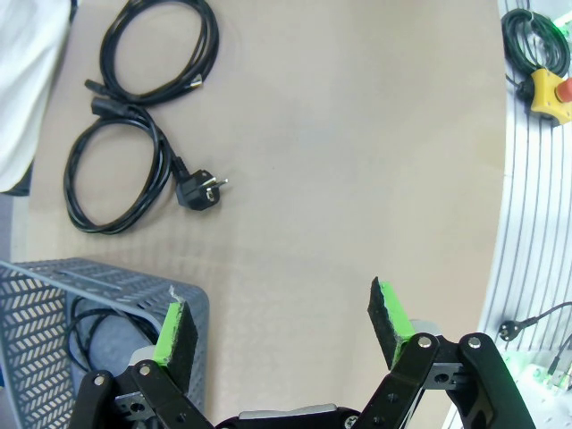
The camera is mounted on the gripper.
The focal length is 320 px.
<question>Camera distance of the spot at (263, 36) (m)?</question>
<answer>0.323 m</answer>
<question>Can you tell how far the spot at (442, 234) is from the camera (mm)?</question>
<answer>311 mm</answer>
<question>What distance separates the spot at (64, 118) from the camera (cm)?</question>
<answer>34.7 cm</answer>
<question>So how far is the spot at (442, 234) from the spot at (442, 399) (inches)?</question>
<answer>7.8 in</answer>
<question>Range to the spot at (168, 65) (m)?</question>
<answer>0.333 m</answer>
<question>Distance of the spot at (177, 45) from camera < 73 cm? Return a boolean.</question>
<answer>True</answer>
